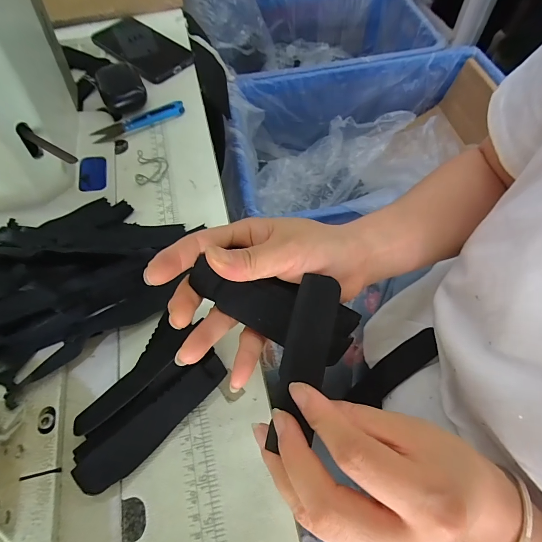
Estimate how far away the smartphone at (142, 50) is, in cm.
47.3
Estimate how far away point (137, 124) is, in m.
0.398
